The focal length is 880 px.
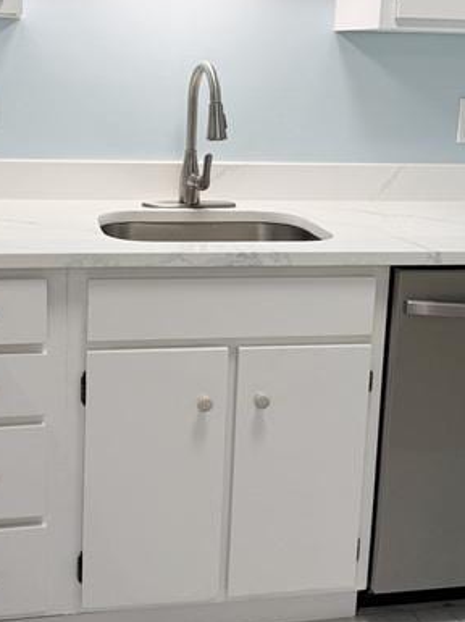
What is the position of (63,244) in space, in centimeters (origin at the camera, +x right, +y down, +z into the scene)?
(-33, -13, 168)

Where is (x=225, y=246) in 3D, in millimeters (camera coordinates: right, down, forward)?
(-15, -131, 1760)

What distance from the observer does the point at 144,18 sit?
2106 mm

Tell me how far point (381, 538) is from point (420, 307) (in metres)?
0.53

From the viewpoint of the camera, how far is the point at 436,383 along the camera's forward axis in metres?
1.91

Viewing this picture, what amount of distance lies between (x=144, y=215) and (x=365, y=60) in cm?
73

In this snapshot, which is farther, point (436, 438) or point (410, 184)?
point (410, 184)

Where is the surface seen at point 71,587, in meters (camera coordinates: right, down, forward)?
(-0.34, 0.57, 1.88)

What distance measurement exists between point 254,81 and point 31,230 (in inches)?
30.1

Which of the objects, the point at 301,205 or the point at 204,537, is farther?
the point at 301,205

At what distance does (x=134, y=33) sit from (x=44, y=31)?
222 millimetres

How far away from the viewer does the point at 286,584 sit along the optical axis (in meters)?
1.98

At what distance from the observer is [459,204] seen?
2371 mm

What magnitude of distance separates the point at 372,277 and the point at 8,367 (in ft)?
2.49

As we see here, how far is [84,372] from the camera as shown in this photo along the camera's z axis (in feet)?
5.74

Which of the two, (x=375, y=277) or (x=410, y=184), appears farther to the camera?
(x=410, y=184)

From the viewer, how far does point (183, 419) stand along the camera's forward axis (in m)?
1.81

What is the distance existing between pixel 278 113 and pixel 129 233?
51 centimetres

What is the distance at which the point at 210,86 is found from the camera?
2.00 meters

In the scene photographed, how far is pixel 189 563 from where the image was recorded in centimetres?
191

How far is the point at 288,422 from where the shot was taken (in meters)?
1.87
